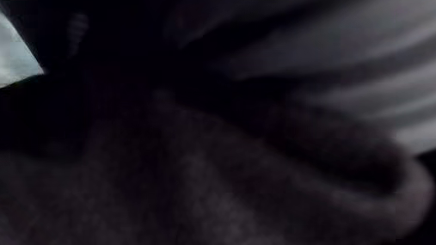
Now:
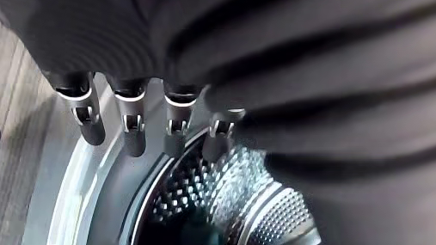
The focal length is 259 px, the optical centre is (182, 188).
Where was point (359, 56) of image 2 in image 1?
moved
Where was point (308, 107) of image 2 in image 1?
on the gripper
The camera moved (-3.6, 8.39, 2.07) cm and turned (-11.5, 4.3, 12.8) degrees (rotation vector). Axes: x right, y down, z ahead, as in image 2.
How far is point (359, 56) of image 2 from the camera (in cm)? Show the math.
Same point in image 1: it moved, so can't triangulate
Depth ≈ 4.1 cm
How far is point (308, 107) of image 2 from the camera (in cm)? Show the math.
Same point in image 1: it moves with the camera, so can't triangulate
Depth ≈ 5.2 cm
